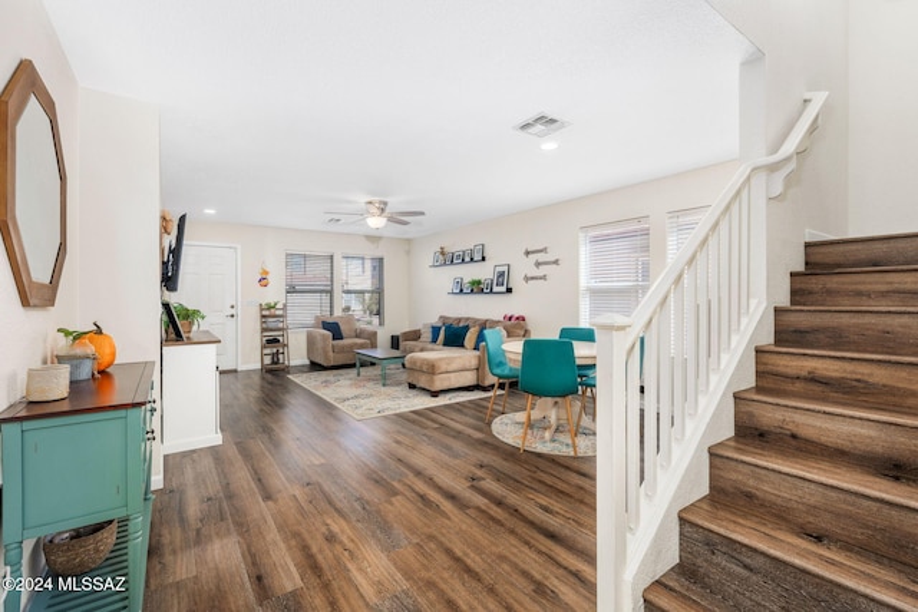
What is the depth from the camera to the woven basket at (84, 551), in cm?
166.1
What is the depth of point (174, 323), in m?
3.40
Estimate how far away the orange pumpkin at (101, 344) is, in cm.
201.8
